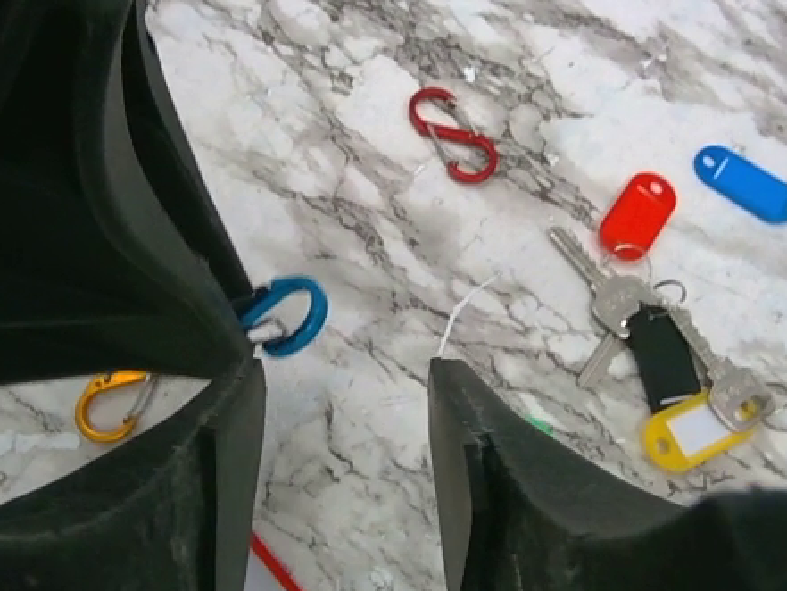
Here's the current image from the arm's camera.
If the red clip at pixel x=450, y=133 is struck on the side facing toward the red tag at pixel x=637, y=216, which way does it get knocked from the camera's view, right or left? left
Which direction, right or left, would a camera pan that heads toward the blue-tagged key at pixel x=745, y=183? right
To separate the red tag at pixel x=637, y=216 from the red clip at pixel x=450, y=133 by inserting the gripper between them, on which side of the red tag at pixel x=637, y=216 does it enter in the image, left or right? left
